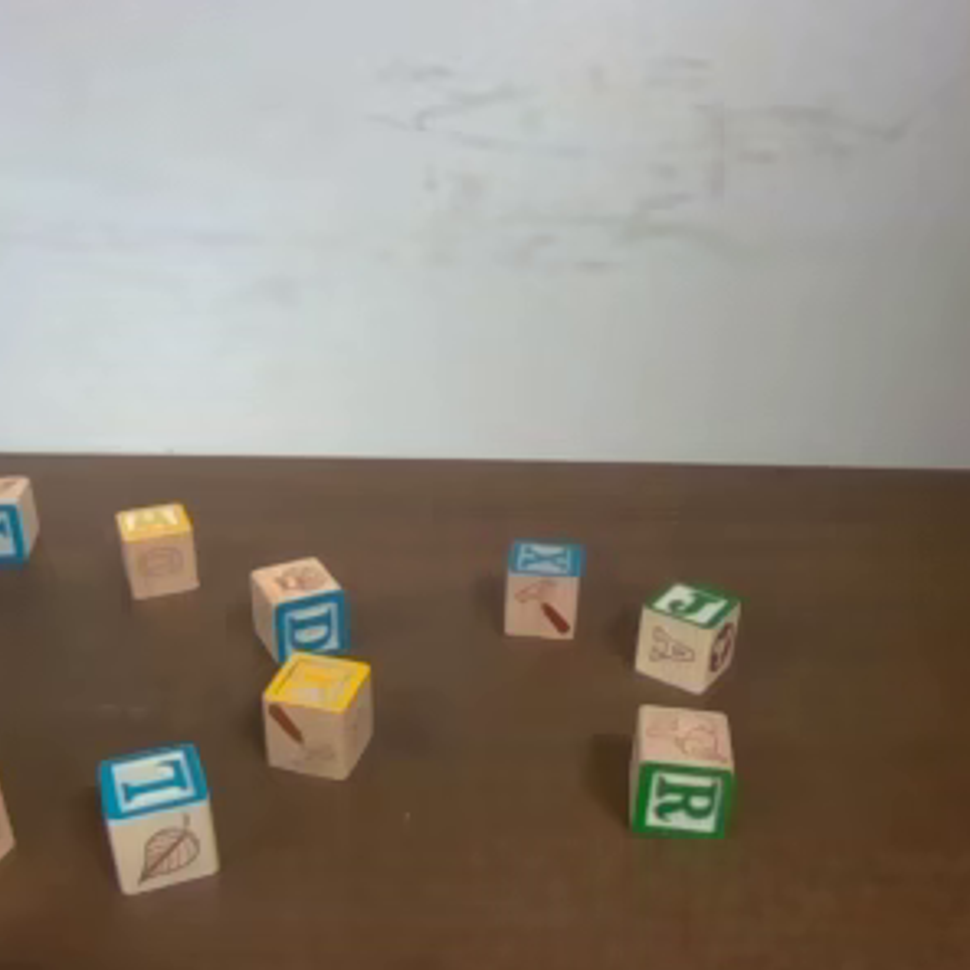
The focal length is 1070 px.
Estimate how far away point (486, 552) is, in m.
0.53
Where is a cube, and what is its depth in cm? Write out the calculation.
Position in the image: (152, 784)
Opposite edges: (144, 751), (174, 882)
Size in pixels = √((174 − 144)² + (882 − 751)²) = 134 px
Real size ≈ 4.1 cm
Depth = focal length × real size ÷ size in pixels = 1070 × 4.1 ÷ 134 = 32.7 cm
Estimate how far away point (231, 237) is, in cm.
56.8
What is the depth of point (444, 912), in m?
0.32
